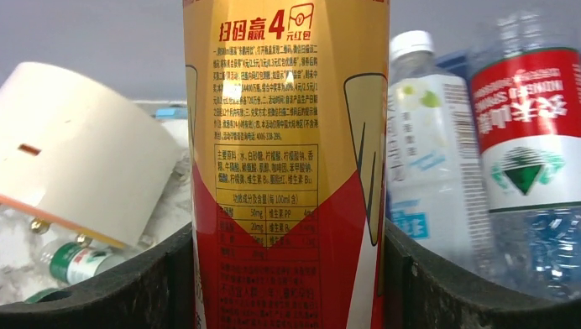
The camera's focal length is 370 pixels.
The distance from the camera to pixel (x=477, y=91) is 21.9 cm.
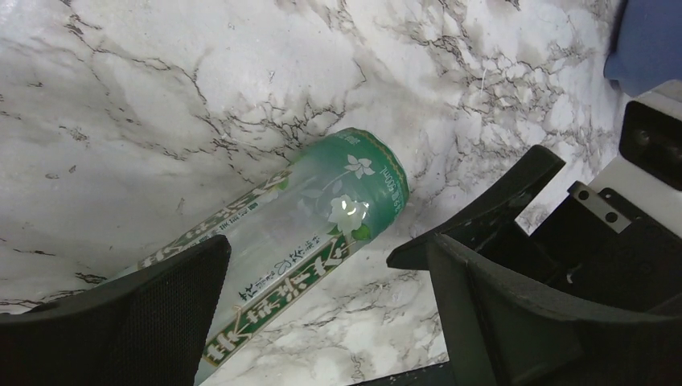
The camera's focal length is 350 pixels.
The distance from the camera to pixel (x=71, y=49) is 14.1 cm.
